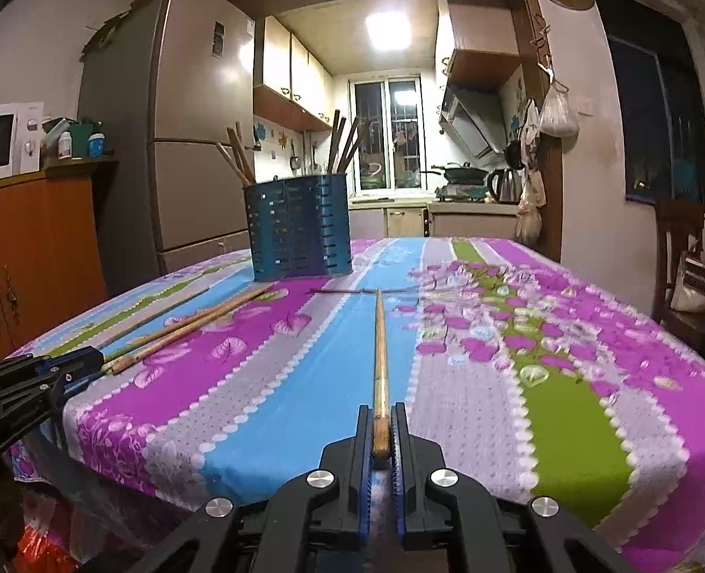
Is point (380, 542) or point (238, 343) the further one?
point (238, 343)

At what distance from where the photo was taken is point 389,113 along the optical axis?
3303 millimetres

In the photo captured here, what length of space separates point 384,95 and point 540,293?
364.9 cm

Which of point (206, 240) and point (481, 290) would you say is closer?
point (481, 290)

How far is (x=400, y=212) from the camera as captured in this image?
9.904 feet

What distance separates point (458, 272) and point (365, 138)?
3.44 meters

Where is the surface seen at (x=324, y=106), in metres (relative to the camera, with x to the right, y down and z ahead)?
(-0.301, -1.778, 2.911)

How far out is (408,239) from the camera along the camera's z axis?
0.79m

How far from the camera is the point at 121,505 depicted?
13.4 centimetres

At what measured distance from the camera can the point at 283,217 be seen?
1.412 feet

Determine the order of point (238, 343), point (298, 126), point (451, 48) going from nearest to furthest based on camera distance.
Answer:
1. point (238, 343)
2. point (451, 48)
3. point (298, 126)

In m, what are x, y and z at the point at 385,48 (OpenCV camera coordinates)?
(0.251, -2.259, 2.505)

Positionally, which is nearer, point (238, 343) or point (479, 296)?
point (238, 343)

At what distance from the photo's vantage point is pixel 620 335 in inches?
7.35

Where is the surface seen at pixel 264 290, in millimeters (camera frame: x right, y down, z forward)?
(-110, 3, 405)

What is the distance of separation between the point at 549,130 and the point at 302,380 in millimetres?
1410

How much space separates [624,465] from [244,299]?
1.208 feet

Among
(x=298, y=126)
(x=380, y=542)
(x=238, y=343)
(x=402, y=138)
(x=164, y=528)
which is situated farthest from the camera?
(x=402, y=138)

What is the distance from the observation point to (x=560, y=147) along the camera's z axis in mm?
1114

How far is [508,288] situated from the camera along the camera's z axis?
12.53 inches

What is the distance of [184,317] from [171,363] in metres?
0.13

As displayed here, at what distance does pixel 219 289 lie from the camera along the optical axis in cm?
44.9

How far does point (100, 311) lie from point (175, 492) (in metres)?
0.45
